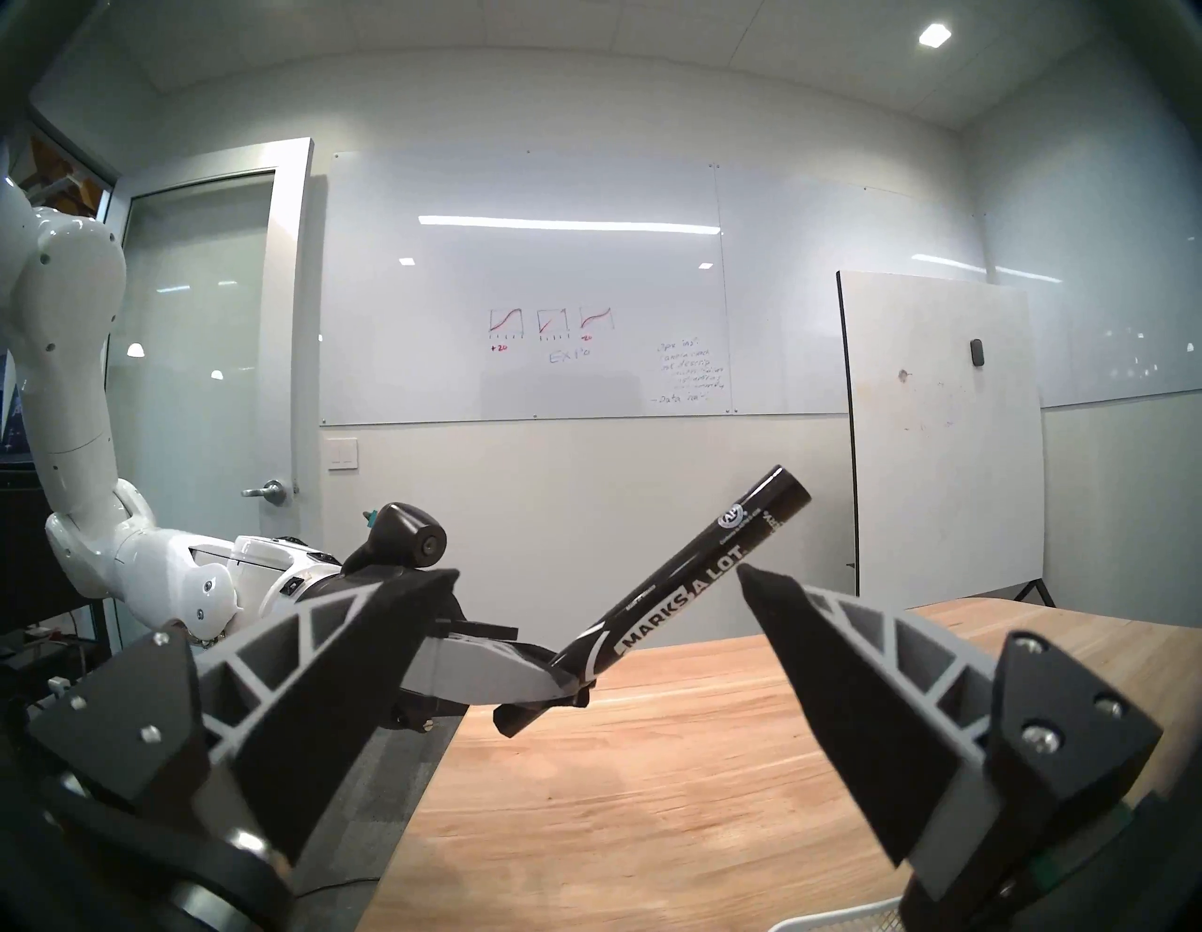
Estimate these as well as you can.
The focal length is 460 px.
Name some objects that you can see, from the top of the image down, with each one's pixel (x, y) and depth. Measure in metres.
wall-mounted whiteboard: [786, 239]; 2.101 m
wall-mounted whiteboard: [459, 285]; 1.885 m
glass door: [199, 381]; 1.705 m
wall-mounted whiteboard: [945, 415]; 1.863 m
white light switch: [341, 454]; 1.797 m

